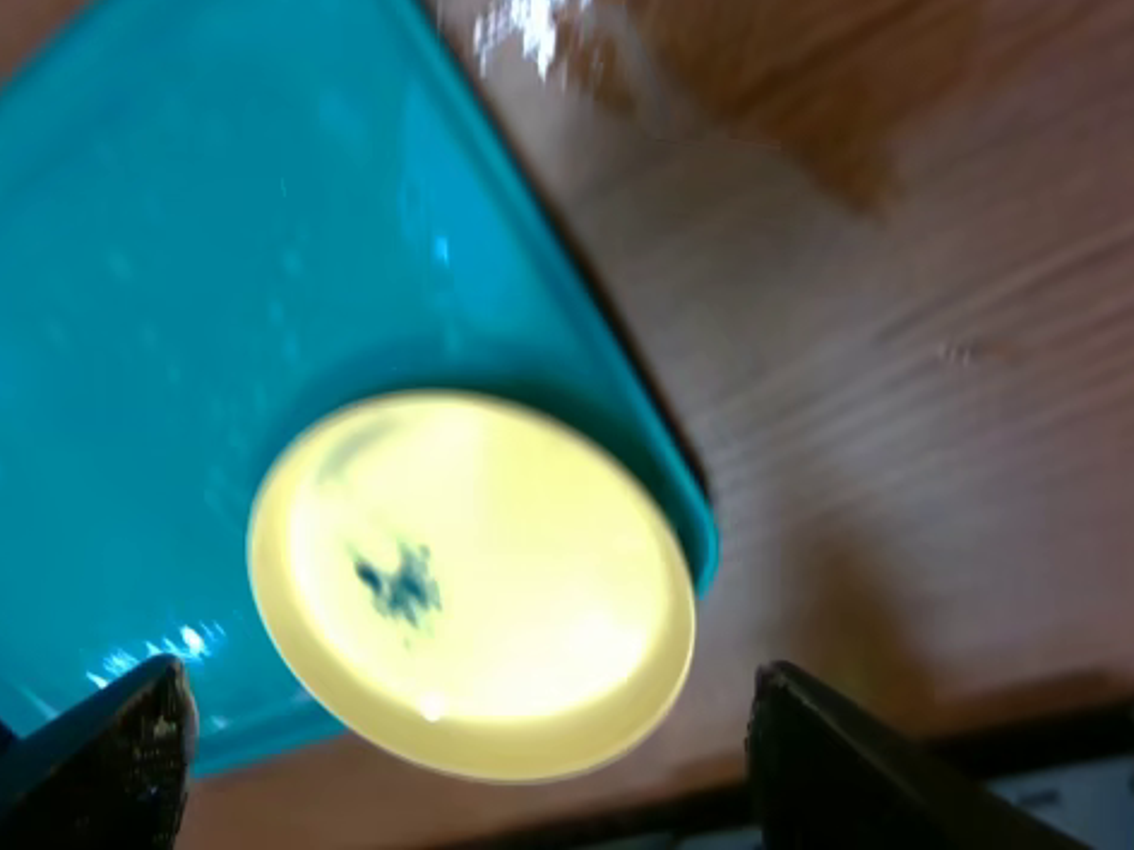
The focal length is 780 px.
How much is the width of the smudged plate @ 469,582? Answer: Close to 189mm.
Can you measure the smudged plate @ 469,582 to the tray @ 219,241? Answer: Best guess: 172mm.
